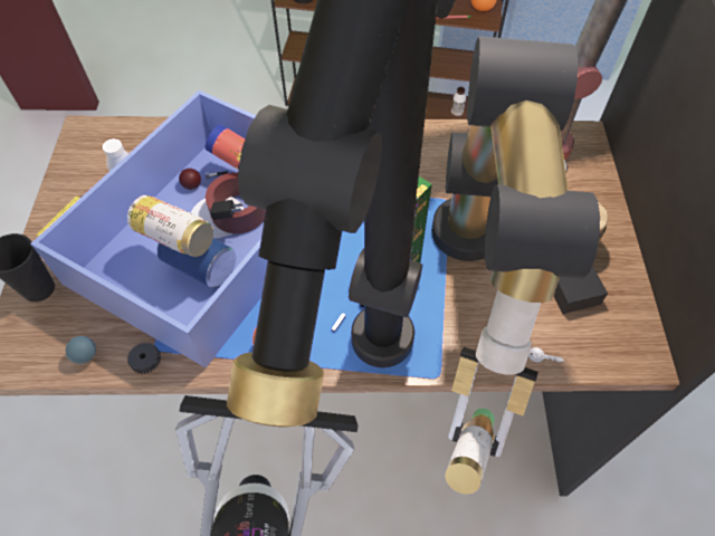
1. Please compare the bottle at <472, 453> and the cup at <25, 276> and say which is nearer to the camera.
The bottle.
2. In the actual world, the gear at <140, 361> is how far from the point at <258, 117>?
64.2 centimeters.
3. Find the real distance, not the image one, between the bottle at <472, 453> and the cup at <25, 276>.
72.3 centimeters.
4. Tell me the distance between the ball at <190, 179> and the point at <438, 260>.
47.4 centimeters.
5. Need depth of the ball at <190, 179> from the camera.
114.2 centimeters.
